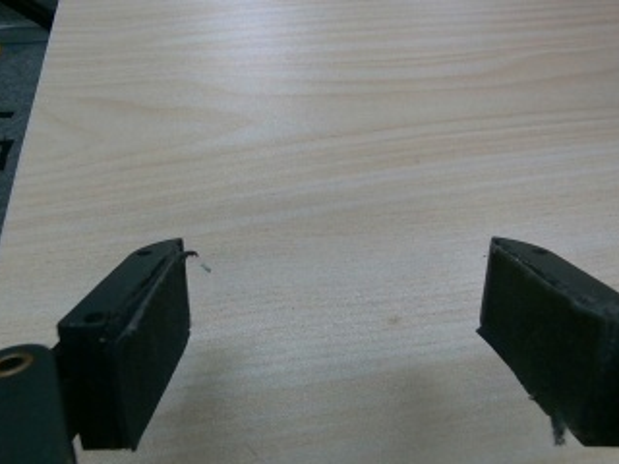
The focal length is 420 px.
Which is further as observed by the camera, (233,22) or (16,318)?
(233,22)

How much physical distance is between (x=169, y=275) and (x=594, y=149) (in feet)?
0.611

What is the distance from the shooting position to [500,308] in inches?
3.47

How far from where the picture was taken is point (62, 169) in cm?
15.6

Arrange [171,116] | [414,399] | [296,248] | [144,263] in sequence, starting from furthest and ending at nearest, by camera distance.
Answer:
1. [171,116]
2. [296,248]
3. [414,399]
4. [144,263]

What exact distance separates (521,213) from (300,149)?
0.292 ft

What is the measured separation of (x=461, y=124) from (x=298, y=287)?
10.6cm

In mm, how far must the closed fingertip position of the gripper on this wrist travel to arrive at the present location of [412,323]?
39

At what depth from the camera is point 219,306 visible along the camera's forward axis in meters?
0.133

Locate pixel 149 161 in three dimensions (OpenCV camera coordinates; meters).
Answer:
(-0.062, -0.027, 0.161)

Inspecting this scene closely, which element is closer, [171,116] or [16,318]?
[16,318]

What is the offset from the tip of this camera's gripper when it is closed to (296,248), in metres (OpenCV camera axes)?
(-0.012, -0.002, 0.032)

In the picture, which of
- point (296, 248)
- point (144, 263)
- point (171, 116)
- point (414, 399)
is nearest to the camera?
point (144, 263)

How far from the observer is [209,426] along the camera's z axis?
0.376ft

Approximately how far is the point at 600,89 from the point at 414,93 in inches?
3.67

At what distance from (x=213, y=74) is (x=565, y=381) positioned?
176mm

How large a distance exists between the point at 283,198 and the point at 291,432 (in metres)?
0.079

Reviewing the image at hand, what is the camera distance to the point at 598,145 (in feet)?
0.603

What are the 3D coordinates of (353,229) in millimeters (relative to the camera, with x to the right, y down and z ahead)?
(16, -1, 152)

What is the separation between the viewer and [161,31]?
204mm

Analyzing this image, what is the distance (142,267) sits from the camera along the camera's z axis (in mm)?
81

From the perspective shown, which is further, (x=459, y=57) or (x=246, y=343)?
(x=459, y=57)

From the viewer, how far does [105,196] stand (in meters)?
0.151

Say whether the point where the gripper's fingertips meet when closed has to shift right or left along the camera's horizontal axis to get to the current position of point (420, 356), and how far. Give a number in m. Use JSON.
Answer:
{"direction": "right", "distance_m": 0.026}

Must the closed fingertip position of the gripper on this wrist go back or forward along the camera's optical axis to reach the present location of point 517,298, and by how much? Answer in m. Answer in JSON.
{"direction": "back", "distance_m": 0.031}

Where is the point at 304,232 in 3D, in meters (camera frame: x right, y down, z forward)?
(-0.002, 0.000, 0.149)

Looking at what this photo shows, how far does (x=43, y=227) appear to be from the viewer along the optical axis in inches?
5.63
